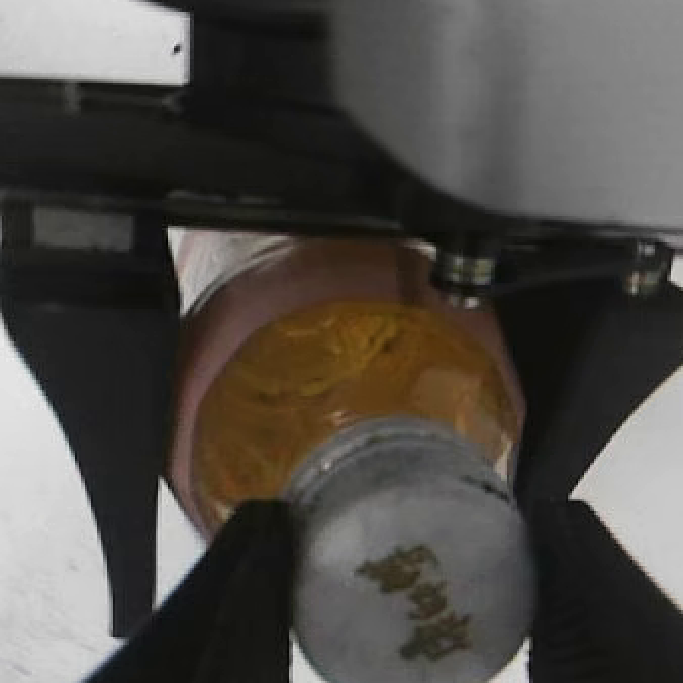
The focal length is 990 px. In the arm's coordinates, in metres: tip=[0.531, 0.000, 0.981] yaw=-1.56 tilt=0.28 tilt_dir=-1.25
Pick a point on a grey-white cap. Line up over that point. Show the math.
Grey-white cap: at (413, 566)
Spot straight below the gripper: (415, 580)
Gap right in the image ≈ -0.003 m
Gap up in the image ≈ 0.008 m
Image right, in the arm's axes = (cos(yaw), sin(yaw)) = (cos(-1.56), sin(-1.56)) = (0.011, -1.000)
Image up, in the arm's axes = (-sin(yaw), cos(yaw)) = (1.000, 0.011)
Move = gap right × image right + gap up × image up = -0.003 × (0.011, -1.000) + 0.008 × (1.000, 0.011) = (0.008, 0.003) m
Goal = tip + move = (0.531, 0.000) + (0.008, 0.003) = (0.539, 0.003) m
Length of the move = √(0.008² + 0.003²) = 0.009 m
Lined up before moving (within 0.02 m)? 0.009 < 0.02, so yes
